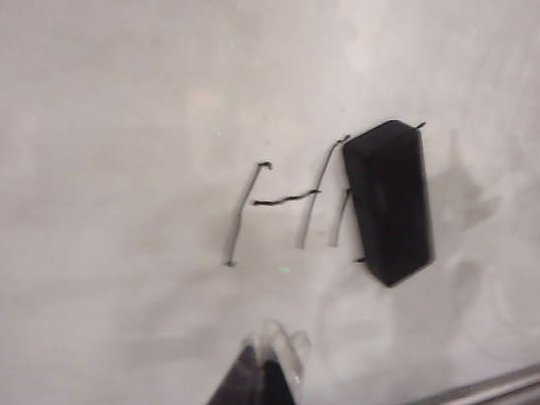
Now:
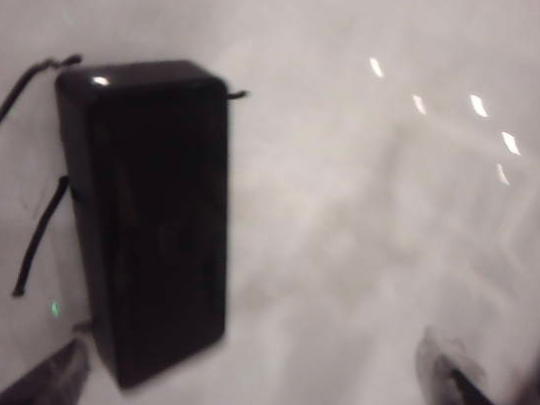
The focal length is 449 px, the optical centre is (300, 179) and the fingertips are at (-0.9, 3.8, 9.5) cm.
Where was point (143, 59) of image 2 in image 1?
[373, 126]
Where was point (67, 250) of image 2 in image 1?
[351, 223]
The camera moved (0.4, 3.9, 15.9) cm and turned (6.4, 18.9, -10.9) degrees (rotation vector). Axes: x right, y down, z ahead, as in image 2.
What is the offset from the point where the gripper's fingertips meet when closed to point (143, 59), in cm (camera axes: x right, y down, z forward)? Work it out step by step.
Match in image 1: (373, 126)
Lens distortion: small
With the camera's turn undone = (373, 126) rotated by (-6.4, -18.9, 10.9) degrees = (228, 177)
Disparity in y = 177 − 59 = 118 px
Pixels from centre = 177 − 179 = -2 px
Depth = (focal length × move down − pixels from centre × move ahead) / disparity = (449 × 3.9 − (-2) × 15.9) / 118 = (1751.1 − (-31.8)) / 118 = 1782.9 / 118 = 15.1 cm
Right of the camera = (x − centre x) × depth / focal length = (143 − 300) × 15.1 / 449 = -5.3 cm
Down from the camera = (y − centre y) × depth / focal length = (59 − 179) × 15.1 / 449 = -4.0 cm
Offset = (right, down, depth) − fingertips = (-5.3, -4.0, 15.1) − (-0.9, 3.8, 9.5) = (-4.4, -7.8, 5.6) cm
If I closed now, would that point be between the fingertips? no
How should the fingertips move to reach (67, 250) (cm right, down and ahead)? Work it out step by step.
Match in image 1: (351, 223)
Lens distortion: small
With the camera's turn undone = (351, 223) rotated by (-6.4, -18.9, 10.9) degrees = (187, 271)
Disparity in x = 187 − 67 = 120 px
Pixels from centre = 187 − 300 = -113 px
Depth = (focal length × move right − pixels from centre × move ahead) / disparity = (449 × 0.4 − (-113) × 15.9) / 120 = (179.6 − (-1796.7)) / 120 = 1976.3 / 120 = 16.5 cm
Right of the camera = (x − centre x) × depth / focal length = (67 − 300) × 16.5 / 449 = -8.6 cm
Down from the camera = (y − centre y) × depth / focal length = (250 − 179) × 16.5 / 449 = 2.6 cm
Offset = (right, down, depth) − fingertips = (-8.6, 2.6, 16.5) − (-0.9, 3.8, 9.5) = (-7.7, -1.2, 7.0) cm
If I closed now, would that point be between the fingertips? no
